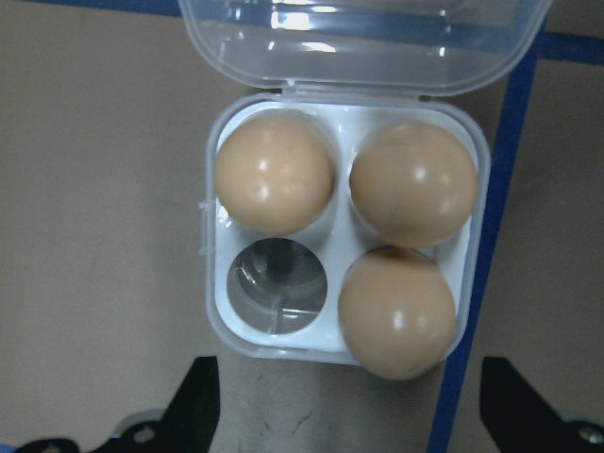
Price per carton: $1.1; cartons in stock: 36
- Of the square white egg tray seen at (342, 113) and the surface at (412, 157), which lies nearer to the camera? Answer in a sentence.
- Out of the square white egg tray seen at (342, 113) and the surface at (412, 157), closest to the camera is the surface at (412, 157).
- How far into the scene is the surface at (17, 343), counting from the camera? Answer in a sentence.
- The surface at (17, 343) lies at roughly 22.5 cm from the camera.
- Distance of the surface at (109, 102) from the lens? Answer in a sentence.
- The range from the camera to the surface at (109, 102) is 19.5 cm.
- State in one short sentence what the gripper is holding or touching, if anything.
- The gripper does not appear to be holding or touching anything.
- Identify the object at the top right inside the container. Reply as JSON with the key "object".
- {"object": "brown egg"}
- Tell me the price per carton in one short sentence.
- The price per carton is $1.1.
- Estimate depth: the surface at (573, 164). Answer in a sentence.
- The distance between the lens and the surface at (573, 164) is 18.4 cm.
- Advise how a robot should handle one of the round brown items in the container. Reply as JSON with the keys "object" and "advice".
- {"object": "brown egg", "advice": "Grip it gently around its sides with light force, lift it straight up, and avoid squeezing or dropping it, since the shell could crack."}
